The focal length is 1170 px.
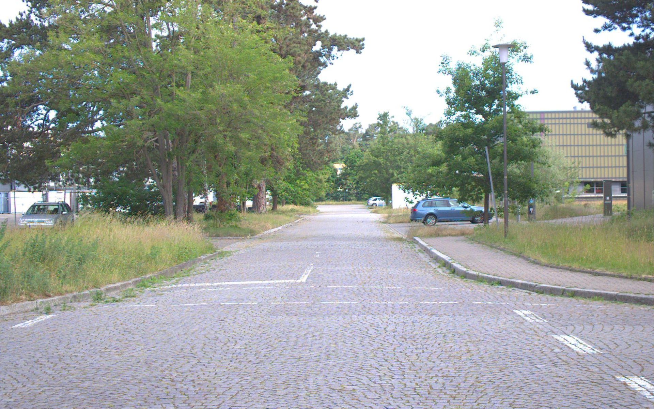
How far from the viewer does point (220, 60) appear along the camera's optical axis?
47431 millimetres

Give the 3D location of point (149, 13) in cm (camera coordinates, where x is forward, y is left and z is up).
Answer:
(4624, 696, 734)

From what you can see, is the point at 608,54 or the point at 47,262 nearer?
the point at 47,262

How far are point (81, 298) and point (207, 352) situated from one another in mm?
6673

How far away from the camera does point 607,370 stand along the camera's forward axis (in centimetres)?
973

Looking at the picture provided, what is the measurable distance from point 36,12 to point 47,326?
46.7 m

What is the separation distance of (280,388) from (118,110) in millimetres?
45647

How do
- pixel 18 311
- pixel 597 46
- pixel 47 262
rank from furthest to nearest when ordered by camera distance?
1. pixel 597 46
2. pixel 47 262
3. pixel 18 311

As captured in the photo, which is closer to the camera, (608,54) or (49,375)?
(49,375)

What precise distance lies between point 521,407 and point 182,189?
4140cm

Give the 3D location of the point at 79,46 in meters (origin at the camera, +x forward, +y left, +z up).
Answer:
(48.21, 10.13, 6.30)

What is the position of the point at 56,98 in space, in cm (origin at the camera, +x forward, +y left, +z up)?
(5018, 1155, 435)

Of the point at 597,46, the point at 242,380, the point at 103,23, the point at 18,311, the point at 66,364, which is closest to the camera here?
the point at 242,380

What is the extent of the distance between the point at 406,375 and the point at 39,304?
26.0 feet

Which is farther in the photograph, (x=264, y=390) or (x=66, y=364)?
(x=66, y=364)

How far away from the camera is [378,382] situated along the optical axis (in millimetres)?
9253

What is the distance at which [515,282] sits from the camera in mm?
20808

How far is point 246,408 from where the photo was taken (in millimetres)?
8081

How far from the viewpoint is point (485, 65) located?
42711 mm

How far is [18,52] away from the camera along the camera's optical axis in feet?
179

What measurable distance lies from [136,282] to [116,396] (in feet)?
38.4

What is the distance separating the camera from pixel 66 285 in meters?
17.3

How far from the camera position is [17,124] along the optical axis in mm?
52247
